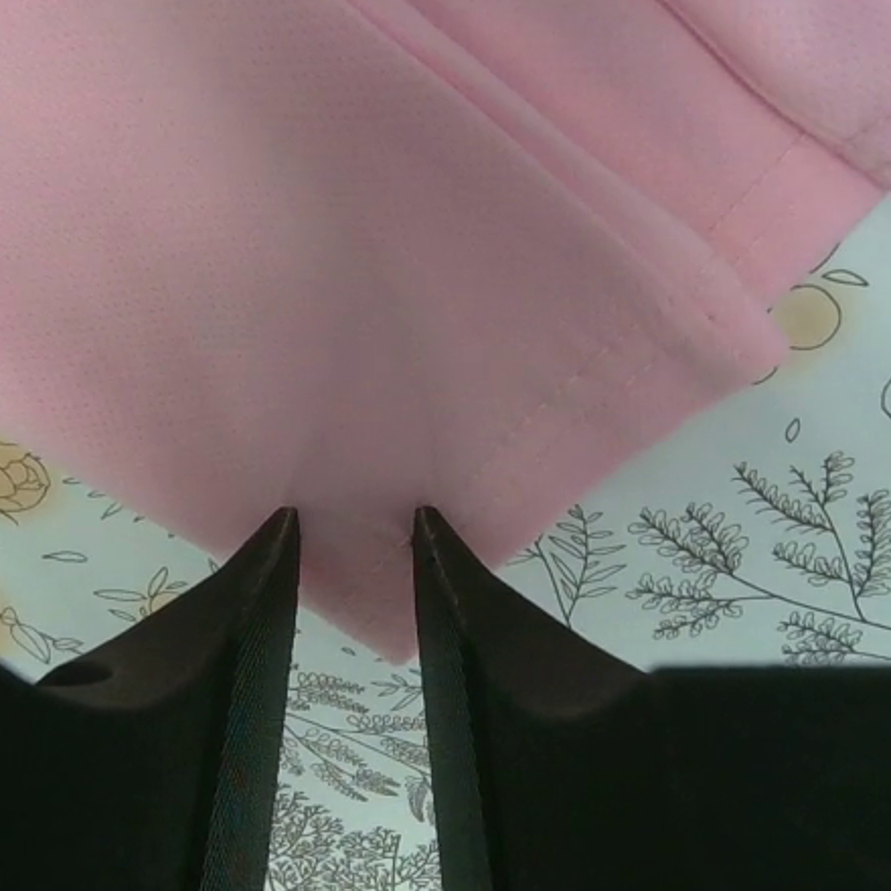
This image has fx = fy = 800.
The along-axis distance from the fingertips to the pink fabric at (357, 225) works out to 2.2 centimetres.
